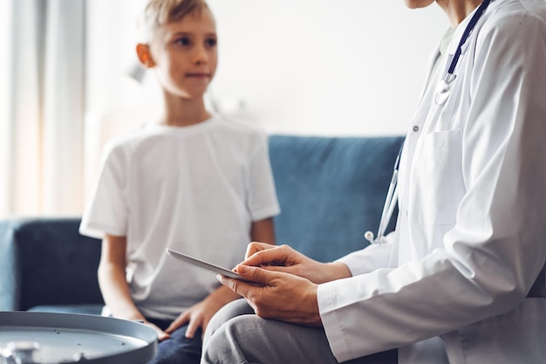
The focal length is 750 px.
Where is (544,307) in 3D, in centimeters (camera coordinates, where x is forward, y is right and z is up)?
(103, 37, -17)

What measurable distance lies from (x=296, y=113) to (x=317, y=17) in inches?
13.3

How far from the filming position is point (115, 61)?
11.5 ft

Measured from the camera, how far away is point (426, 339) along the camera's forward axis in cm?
102

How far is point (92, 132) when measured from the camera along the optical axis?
279 cm

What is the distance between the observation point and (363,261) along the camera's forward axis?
4.36ft

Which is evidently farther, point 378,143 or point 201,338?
point 378,143

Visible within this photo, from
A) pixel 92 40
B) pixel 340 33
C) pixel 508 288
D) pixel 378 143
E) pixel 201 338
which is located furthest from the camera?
pixel 92 40

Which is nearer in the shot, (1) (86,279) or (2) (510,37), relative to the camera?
(2) (510,37)

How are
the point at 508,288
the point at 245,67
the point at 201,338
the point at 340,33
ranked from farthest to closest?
1. the point at 245,67
2. the point at 340,33
3. the point at 201,338
4. the point at 508,288

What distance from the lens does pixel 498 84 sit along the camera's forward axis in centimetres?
99

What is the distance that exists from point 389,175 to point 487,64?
0.87 metres

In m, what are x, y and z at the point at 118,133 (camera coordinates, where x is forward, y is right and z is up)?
(2.69, -0.56, 0.17)

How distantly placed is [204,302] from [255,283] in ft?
1.88

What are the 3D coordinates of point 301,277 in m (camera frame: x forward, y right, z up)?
(1.21, 0.05, -0.15)

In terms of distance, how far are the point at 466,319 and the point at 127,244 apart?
104 cm

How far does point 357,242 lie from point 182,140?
514 mm

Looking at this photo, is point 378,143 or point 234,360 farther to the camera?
point 378,143

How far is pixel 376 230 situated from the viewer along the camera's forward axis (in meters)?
1.88

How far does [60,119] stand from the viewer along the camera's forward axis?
3.35 m

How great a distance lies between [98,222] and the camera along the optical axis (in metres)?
1.80

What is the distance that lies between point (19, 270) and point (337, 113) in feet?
3.58

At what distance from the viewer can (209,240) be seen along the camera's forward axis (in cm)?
179
